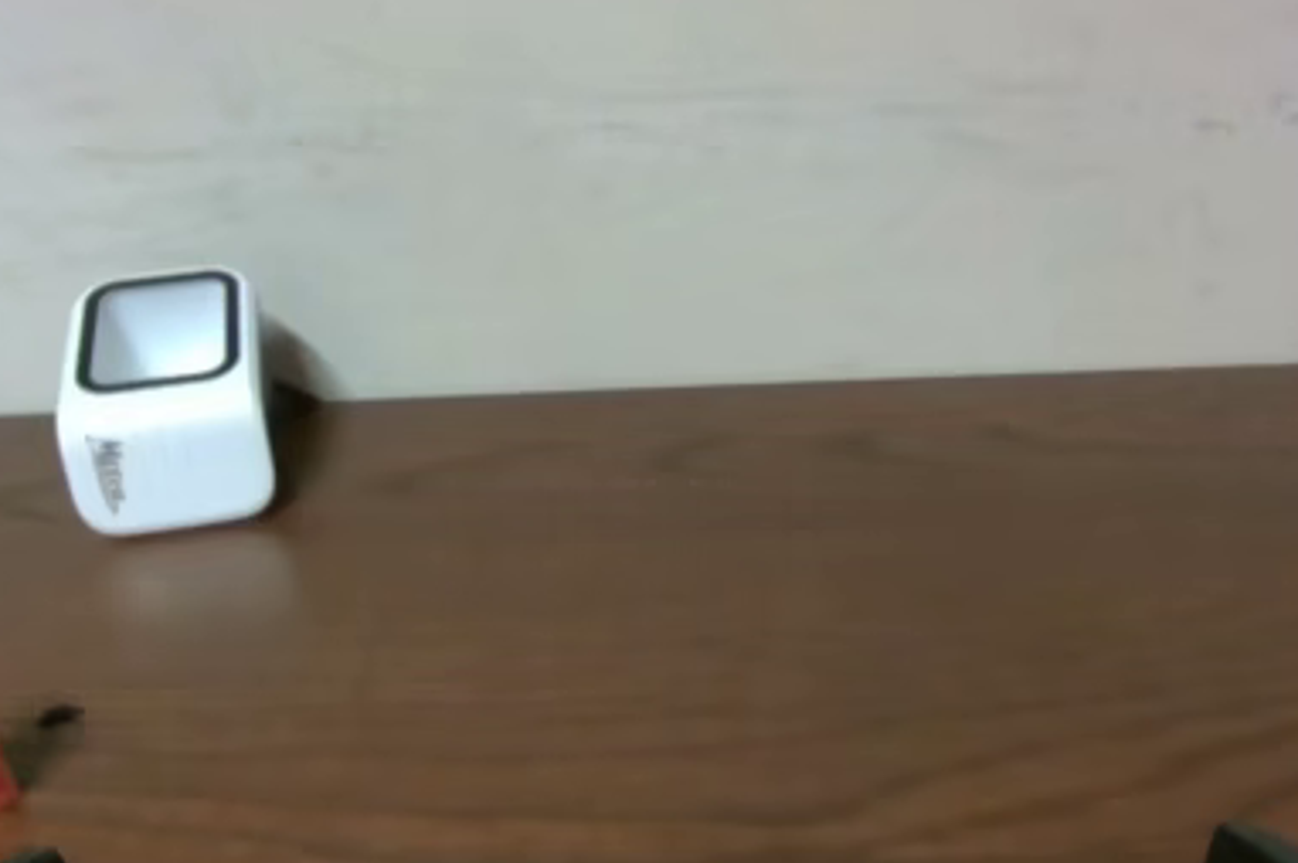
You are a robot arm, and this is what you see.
Q: Would you say the white barcode scanner is wider than 20 centimetres?
A: no
Q: Estimate the camera's range to the white barcode scanner.
A: about 49.9 centimetres
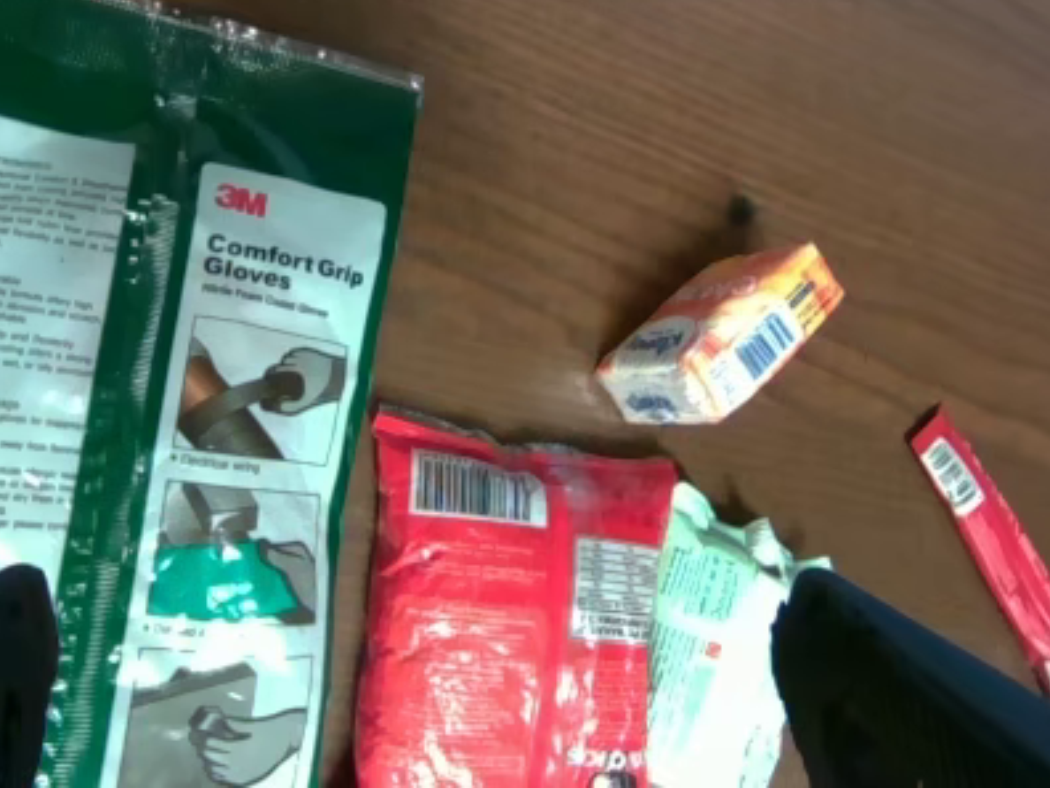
Q: Estimate the camera's range to the small orange box.
A: about 28.0 centimetres
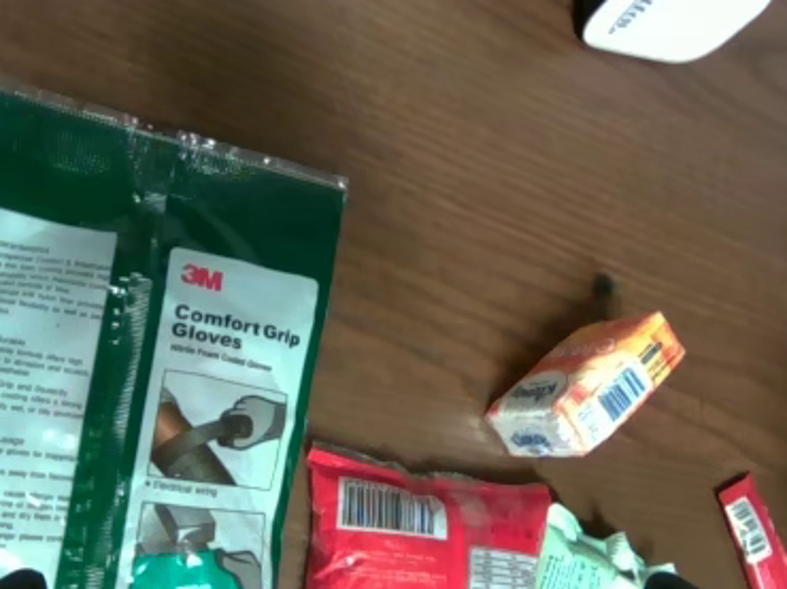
Q: Estimate the camera's range to the green glove pack seen at 141,256.
A: about 25.5 centimetres
